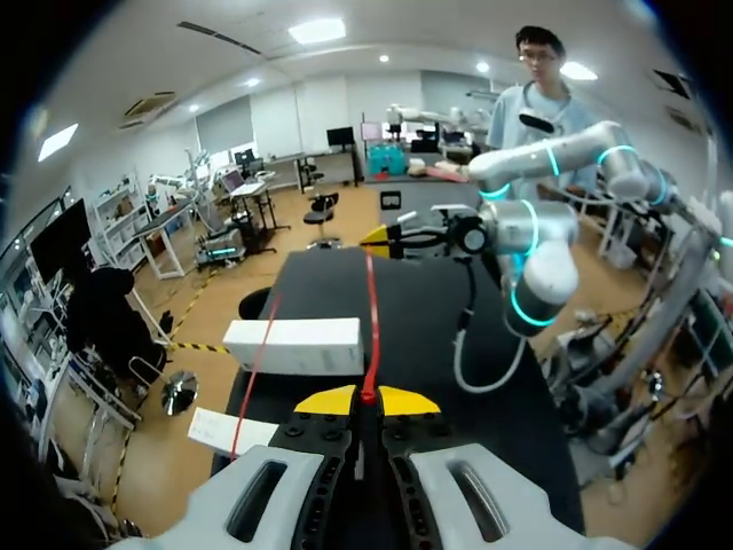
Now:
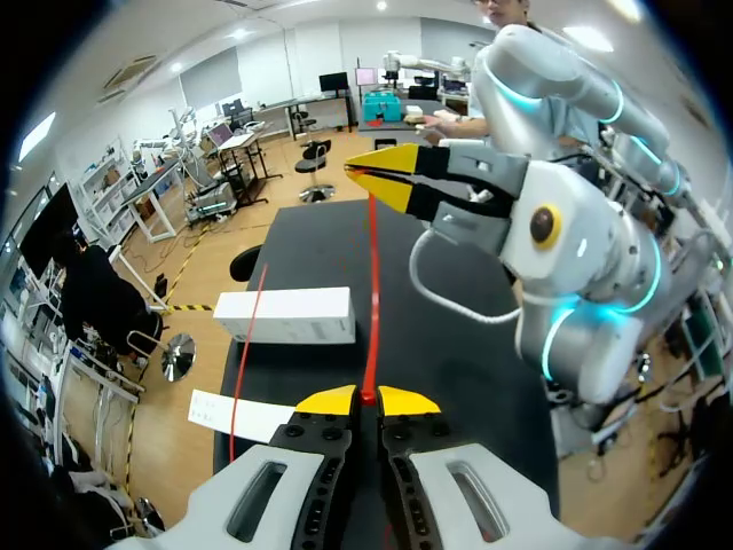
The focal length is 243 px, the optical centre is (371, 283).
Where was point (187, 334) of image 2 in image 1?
[189, 371]
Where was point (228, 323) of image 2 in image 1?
[237, 349]
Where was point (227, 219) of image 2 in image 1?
[235, 265]
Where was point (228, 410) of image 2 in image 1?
[231, 429]
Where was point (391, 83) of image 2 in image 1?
[394, 136]
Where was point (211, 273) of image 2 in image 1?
[217, 315]
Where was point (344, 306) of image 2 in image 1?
[354, 336]
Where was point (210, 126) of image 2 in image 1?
[222, 173]
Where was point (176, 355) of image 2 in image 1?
[178, 390]
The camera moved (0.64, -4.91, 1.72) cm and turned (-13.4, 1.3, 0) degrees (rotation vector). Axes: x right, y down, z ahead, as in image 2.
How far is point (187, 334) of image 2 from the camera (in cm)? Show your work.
Same point in image 1: (189, 371)
Lens distortion: too large to triangulate
Depth by eye: about 134.9 cm
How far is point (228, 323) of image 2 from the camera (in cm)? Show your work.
Same point in image 1: (237, 349)
Lens distortion: too large to triangulate
Depth by eye: about 42.1 cm
